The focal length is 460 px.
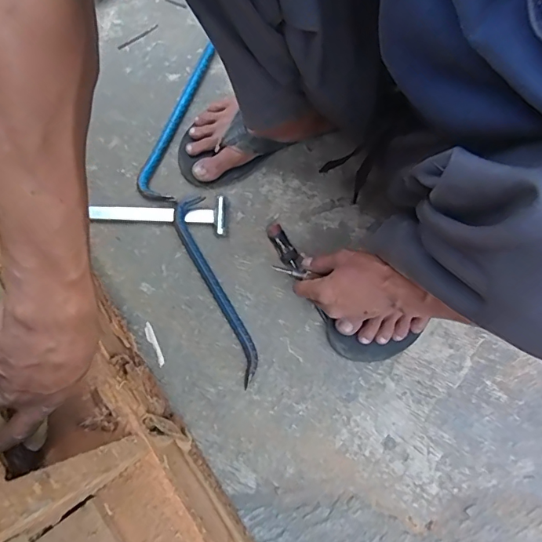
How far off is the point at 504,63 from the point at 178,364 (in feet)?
1.704

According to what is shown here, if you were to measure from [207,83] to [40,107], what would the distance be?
1.692 feet

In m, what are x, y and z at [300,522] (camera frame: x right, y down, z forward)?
(0.037, 0.310, 0.576)

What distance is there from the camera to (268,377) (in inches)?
24.19

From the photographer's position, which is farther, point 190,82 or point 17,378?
point 190,82

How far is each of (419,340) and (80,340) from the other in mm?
454

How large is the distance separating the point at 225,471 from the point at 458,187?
1.551 ft

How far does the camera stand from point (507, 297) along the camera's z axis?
246 mm

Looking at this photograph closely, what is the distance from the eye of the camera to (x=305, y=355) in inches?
24.40

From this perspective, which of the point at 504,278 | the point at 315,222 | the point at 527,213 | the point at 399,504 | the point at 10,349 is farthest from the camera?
the point at 315,222

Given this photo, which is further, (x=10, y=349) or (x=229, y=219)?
(x=229, y=219)

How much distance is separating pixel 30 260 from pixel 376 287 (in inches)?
13.87

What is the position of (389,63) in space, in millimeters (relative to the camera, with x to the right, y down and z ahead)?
(75, -132, 293)

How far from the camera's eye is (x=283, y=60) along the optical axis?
0.429m

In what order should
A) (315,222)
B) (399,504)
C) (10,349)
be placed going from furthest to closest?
(315,222)
(399,504)
(10,349)

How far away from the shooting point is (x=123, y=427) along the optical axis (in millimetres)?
439

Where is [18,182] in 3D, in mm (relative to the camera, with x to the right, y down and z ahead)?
(-145, -51, 262)

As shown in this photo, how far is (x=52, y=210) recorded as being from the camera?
27.6 cm

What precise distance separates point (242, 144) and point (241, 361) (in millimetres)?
299

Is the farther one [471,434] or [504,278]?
[471,434]

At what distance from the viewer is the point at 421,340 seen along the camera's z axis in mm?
628

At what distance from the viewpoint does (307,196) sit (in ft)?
2.212

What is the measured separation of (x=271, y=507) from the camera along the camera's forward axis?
582 mm
